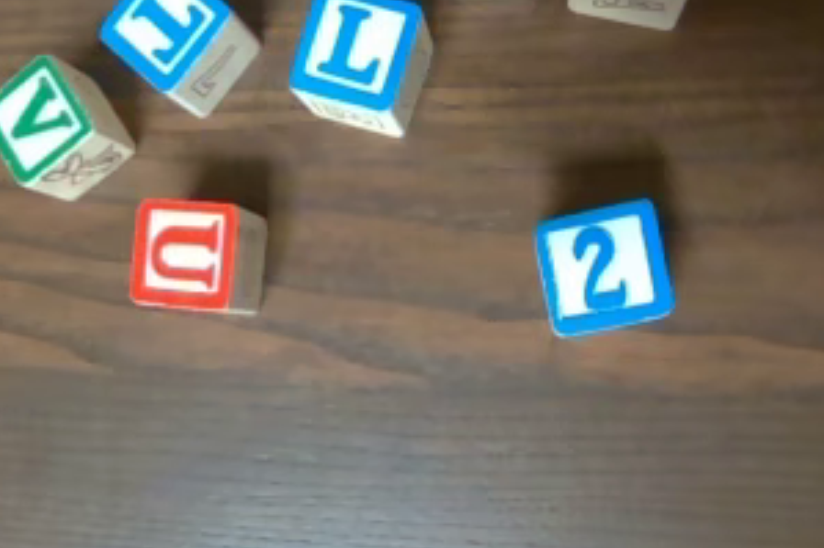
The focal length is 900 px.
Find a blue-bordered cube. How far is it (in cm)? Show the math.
Pixel: (602, 254)
Edge pixels: (545, 282), (666, 256)
Size in pixels = sqrt((666 - 545)^2 + (282 - 256)^2) = 124 px
Actual size: about 3.0 cm
Depth = focal length * actual size / size in pixels = 900 * 3.0 / 124 = 21.8 cm
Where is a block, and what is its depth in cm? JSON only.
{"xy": [180, 34], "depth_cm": 25.2}
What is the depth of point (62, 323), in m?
0.296
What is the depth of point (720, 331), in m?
0.246
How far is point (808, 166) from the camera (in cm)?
24.0
